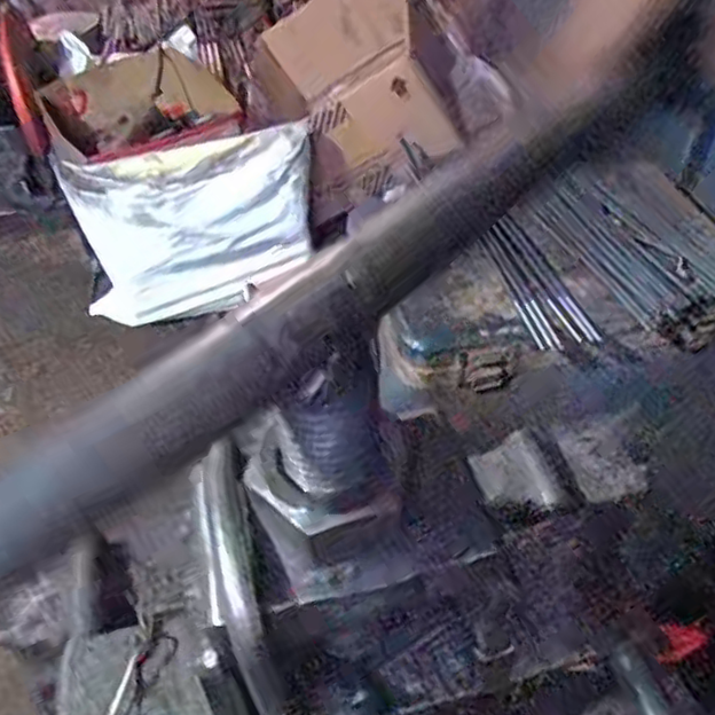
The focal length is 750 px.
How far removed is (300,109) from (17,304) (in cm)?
75.3

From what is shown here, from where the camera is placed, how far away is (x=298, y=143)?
129.6cm

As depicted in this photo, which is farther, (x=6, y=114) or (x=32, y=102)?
(x=6, y=114)

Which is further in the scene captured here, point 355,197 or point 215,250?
point 355,197

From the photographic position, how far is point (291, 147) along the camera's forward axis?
50.79 inches

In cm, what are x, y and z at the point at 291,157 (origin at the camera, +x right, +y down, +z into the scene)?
(-11.4, -34.5, 129.3)

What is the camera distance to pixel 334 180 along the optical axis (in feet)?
4.606

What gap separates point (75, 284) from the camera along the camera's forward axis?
150.6 cm

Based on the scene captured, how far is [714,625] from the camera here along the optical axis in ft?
1.089

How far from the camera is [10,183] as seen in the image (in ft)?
5.987

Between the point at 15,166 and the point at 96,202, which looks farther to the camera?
the point at 15,166

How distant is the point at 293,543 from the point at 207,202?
1.121 metres

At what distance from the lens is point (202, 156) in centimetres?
129.7

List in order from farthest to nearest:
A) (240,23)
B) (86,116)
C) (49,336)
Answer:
(240,23) → (86,116) → (49,336)

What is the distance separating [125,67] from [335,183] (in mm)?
612

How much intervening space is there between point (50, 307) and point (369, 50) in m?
0.951

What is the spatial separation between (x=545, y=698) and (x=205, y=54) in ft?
6.006

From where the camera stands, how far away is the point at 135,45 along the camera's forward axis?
232.3cm

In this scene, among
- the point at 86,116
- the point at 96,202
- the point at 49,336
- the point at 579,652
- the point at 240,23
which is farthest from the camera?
the point at 240,23

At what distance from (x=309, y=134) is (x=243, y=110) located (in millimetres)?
268

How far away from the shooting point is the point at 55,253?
1482mm

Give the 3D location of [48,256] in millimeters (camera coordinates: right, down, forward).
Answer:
(-615, -202, 1491)

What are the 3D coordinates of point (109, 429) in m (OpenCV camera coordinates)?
(-0.041, 0.012, 0.124)
